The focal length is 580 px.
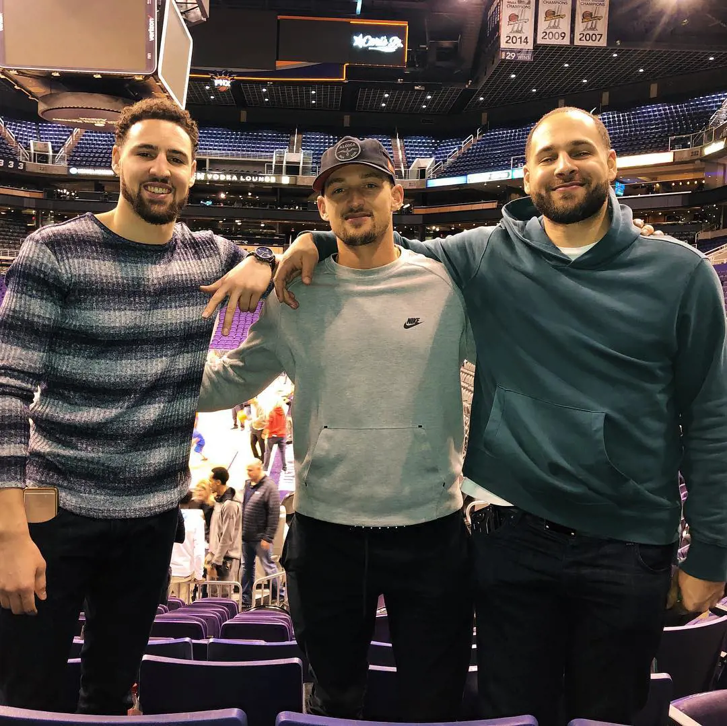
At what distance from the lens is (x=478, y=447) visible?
1841 mm

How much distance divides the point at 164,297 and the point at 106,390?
0.33 metres

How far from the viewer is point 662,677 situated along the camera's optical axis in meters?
1.73

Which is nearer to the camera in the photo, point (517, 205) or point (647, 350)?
point (647, 350)

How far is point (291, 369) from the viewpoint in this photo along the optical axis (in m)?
1.99

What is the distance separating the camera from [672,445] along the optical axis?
5.53ft

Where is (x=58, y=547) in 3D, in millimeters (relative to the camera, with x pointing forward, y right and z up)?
(1684, -879, -532)

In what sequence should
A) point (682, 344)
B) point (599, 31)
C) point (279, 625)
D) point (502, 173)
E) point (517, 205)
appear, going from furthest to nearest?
point (502, 173), point (599, 31), point (279, 625), point (517, 205), point (682, 344)

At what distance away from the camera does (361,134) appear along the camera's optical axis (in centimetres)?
2848

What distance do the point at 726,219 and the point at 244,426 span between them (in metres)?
19.5

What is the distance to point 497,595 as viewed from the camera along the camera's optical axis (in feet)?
5.64

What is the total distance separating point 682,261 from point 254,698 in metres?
1.89

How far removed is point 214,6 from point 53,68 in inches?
599

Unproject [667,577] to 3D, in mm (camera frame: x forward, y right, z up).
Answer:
(1665, 867, -613)

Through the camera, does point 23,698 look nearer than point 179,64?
Yes

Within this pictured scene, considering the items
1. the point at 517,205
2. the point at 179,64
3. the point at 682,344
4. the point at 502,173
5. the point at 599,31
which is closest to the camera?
the point at 682,344

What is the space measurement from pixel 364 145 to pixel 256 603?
559 cm

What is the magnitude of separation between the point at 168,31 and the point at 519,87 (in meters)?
22.1

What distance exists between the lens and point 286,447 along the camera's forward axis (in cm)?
1256

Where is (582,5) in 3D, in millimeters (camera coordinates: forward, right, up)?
(14320, 5376, 8770)

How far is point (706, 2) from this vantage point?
17.8m

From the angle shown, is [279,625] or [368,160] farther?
[279,625]

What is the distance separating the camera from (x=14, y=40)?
4.98 meters
